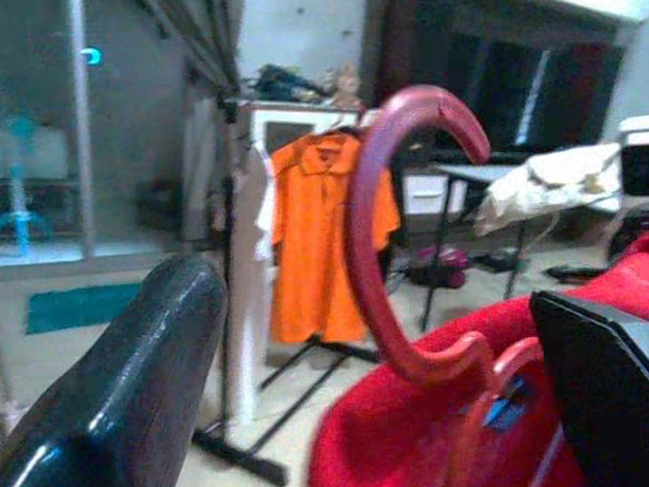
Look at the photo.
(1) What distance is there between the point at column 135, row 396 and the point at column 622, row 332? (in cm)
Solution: 7.2 cm
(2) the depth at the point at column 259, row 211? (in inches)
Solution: 42.9 in
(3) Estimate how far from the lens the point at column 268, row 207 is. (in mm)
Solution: 1090 mm
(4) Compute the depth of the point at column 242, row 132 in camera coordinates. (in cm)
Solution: 104.2 cm
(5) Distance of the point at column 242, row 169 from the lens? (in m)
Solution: 1.086 m
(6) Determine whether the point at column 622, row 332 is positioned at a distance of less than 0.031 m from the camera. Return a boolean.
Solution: false
